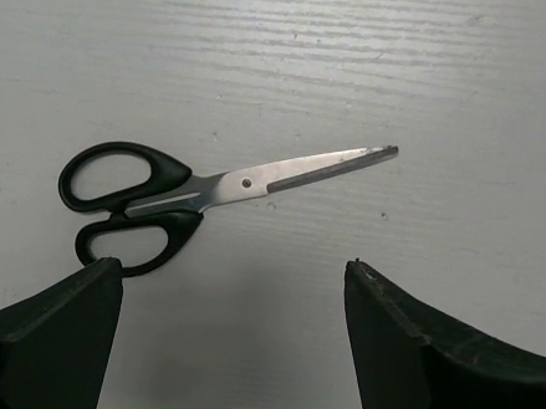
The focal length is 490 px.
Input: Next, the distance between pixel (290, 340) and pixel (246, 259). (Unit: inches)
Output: 1.8 in
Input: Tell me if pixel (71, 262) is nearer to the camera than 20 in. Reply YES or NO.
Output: YES
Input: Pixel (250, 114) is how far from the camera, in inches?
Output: 9.0 in
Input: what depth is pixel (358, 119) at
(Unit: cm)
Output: 22.9 cm
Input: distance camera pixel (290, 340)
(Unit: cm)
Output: 24.3 cm
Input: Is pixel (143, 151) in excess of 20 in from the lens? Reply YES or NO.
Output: NO
